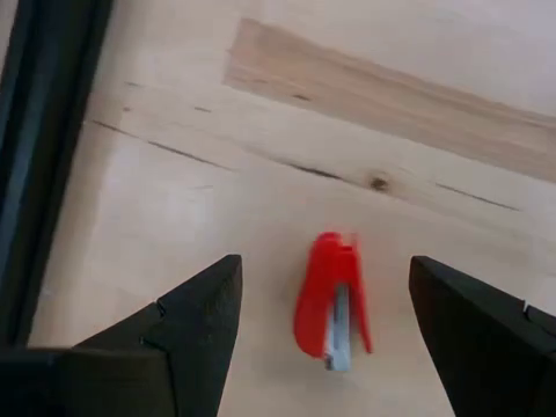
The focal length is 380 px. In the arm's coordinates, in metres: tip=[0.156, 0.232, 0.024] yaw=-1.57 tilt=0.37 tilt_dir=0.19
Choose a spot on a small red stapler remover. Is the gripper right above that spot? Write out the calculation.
Small red stapler remover: at (333, 315)
Where the gripper would land: (323, 269)
Offset right in the image ≈ 0.003 m
Offset up in the image ≈ -0.016 m
Image right, in the arm's axes = (cos(yaw), sin(yaw)) = (cos(-1.57), sin(-1.57)) = (0.001, -1.000)
Image up, in the arm's axes = (-sin(yaw), cos(yaw)) = (1.000, 0.001)
Move = offset right * image right + offset up * image up = 0.003 * (0.001, -1.000) + (-0.016) * (1.000, 0.001) = (-0.016, -0.003) m
Target = tip + move = (0.156, 0.232) + (-0.016, -0.003) = (0.140, 0.229) m
Distance to move = sqrt((-0.016)^2 + (-0.003)^2) = 0.016 m
Lined up (within 0.02 m)? 0.016 < 0.02, so yes
